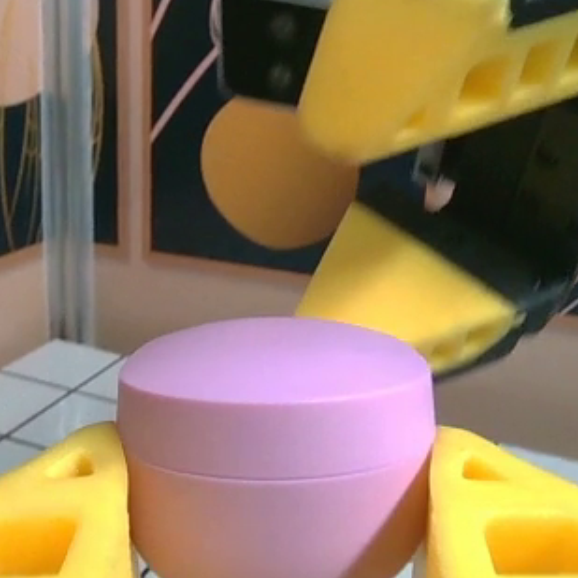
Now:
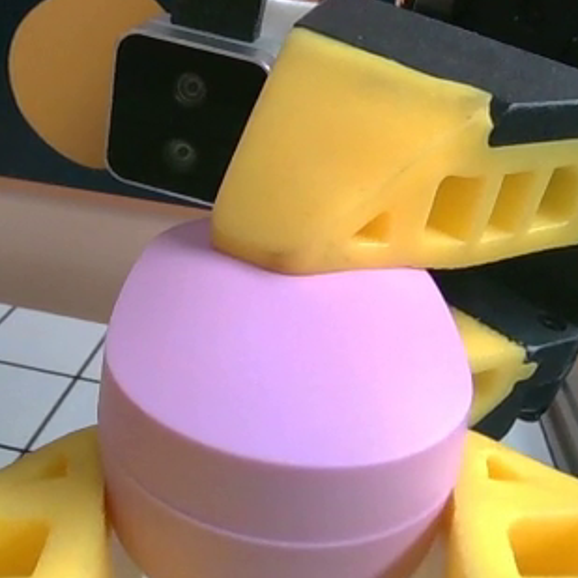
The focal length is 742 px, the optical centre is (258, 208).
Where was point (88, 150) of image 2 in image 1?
[270, 233]
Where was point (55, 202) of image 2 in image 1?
[240, 281]
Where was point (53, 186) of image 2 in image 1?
[238, 265]
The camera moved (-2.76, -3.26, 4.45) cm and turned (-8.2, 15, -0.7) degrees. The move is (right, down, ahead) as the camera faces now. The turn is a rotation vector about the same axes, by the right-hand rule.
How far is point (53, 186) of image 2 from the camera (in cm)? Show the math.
In image 1: (238, 265)
Lens distortion: small
With the camera's turn undone = (238, 265) rotated by (8.2, -15, 0.7) degrees = (37, 157)
Parallax in y = 157 − 186 = -29 px
Pixels from centre = 157 − 208 = -51 px
Depth = (focal length × move down − pixels from centre × move ahead) / parallax = (742 × (-3.26) − (-51) × 4.45) / (-29) = (-2418.92 − (-226.95)) / (-29) = -2191.97 / (-29) = 75.6 cm
